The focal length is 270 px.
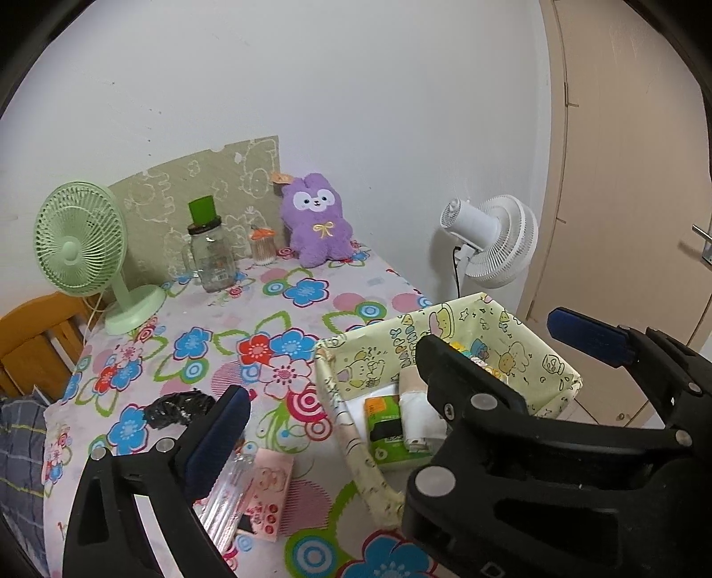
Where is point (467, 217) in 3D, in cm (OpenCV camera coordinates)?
(27.8, -24.0, 63.8)

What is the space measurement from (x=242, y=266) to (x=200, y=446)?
0.576 metres

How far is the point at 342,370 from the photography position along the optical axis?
25.0cm

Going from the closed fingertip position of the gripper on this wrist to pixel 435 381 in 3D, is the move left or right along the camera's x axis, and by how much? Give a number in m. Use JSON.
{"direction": "right", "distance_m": 0.025}

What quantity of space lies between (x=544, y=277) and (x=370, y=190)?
2.993 ft

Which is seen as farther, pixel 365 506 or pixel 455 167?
pixel 455 167

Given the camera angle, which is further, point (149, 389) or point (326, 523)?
point (149, 389)

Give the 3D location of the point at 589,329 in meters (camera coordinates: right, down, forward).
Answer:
(0.119, 0.010, 0.104)

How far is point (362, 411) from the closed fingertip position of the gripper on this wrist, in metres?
0.151

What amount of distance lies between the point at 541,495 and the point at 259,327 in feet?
1.364

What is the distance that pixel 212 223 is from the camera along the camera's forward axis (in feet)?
1.438

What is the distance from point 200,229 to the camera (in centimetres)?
42.5

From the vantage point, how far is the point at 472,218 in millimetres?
642

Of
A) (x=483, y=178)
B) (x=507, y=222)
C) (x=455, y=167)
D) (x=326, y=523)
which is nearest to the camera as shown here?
(x=326, y=523)

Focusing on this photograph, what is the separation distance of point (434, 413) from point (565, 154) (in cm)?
114.5

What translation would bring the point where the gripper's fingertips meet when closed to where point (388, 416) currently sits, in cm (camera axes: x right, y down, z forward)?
(2.7, 6.2, 10.8)

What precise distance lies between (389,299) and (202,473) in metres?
0.405

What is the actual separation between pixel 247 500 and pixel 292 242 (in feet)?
1.589

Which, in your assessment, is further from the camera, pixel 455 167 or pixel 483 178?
pixel 483 178

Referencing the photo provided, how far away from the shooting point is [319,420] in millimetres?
275

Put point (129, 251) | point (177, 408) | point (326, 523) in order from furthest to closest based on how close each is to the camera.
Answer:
point (129, 251) → point (177, 408) → point (326, 523)

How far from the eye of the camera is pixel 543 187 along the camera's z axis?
0.920 m

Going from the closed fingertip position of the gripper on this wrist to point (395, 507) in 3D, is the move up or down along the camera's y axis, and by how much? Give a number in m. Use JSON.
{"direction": "down", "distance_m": 0.072}

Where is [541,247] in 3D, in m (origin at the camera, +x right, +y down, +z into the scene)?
(0.819, -0.283, 1.010)

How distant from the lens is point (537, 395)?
220 millimetres

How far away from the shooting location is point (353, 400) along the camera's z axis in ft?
0.904

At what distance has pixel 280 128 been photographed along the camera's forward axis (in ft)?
1.649
